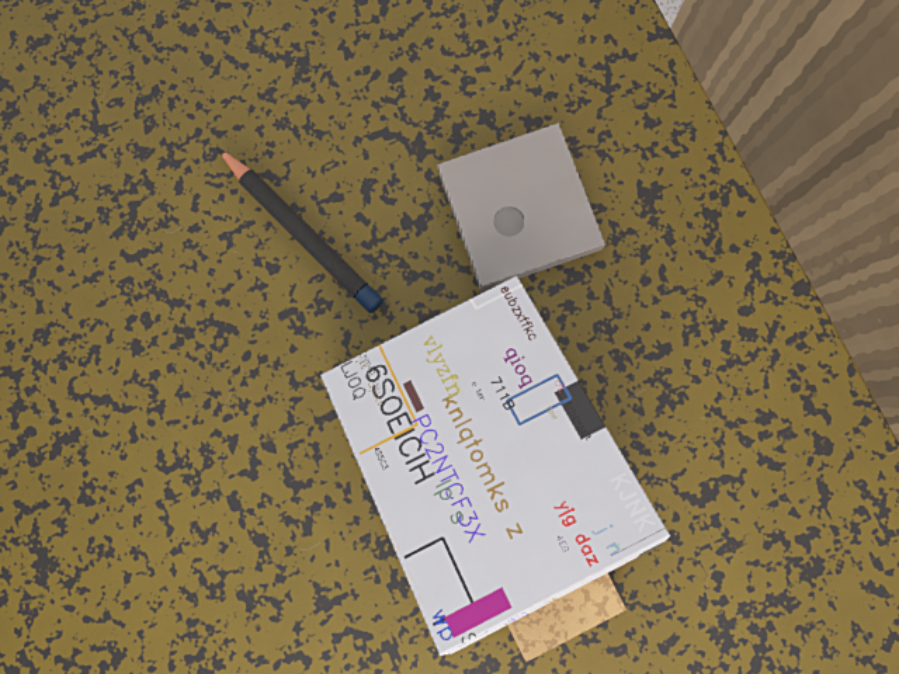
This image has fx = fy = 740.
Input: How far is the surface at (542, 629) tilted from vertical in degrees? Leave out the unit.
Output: 90
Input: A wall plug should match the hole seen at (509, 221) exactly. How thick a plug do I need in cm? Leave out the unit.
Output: 1.5
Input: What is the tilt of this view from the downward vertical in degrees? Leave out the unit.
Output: 8
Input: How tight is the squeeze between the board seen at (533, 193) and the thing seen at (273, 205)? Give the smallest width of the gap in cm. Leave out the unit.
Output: 4.7
